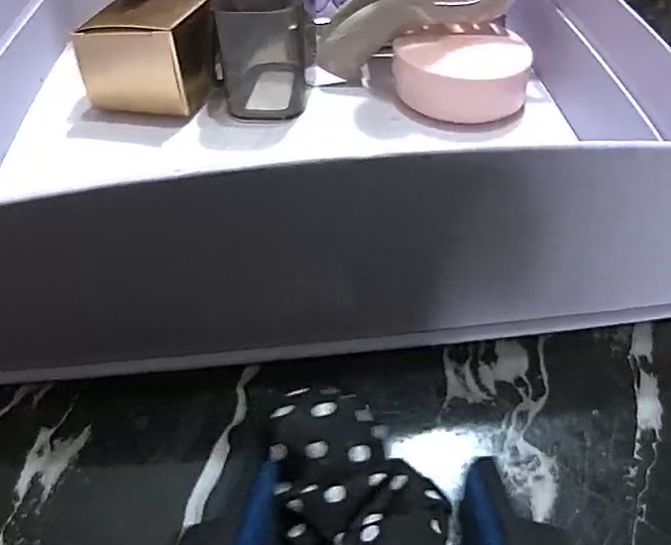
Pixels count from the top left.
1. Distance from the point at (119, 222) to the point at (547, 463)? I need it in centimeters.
10.4 centimeters
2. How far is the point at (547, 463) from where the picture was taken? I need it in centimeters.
12.6 centimeters
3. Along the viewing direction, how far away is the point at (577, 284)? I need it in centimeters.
13.6 centimeters
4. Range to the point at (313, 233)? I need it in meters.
0.119 meters
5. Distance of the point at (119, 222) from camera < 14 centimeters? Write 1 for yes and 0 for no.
1
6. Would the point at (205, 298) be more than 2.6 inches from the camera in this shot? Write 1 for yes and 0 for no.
1
